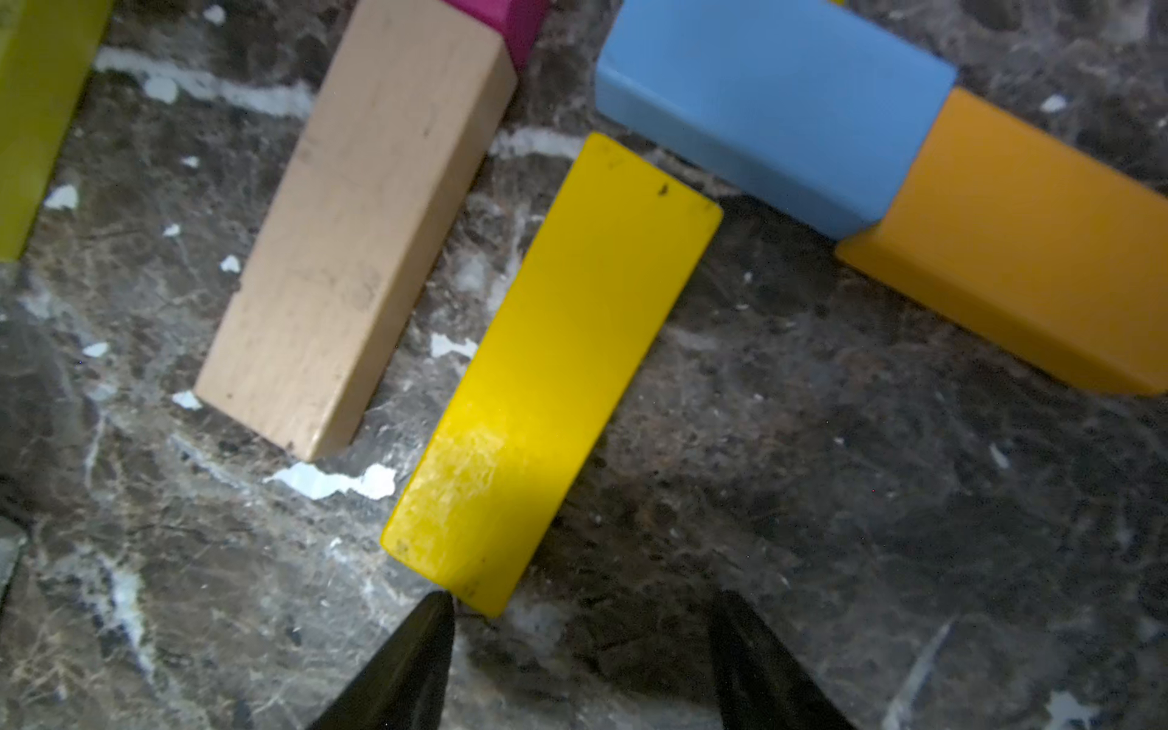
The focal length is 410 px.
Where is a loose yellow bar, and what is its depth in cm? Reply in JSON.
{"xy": [556, 373], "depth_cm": 8.1}
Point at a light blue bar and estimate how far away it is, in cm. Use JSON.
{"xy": [777, 107], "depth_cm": 7.6}
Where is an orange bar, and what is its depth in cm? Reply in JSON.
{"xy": [1024, 252], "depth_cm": 7.5}
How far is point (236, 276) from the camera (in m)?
0.099
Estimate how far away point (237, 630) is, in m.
0.105
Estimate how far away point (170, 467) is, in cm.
10.4
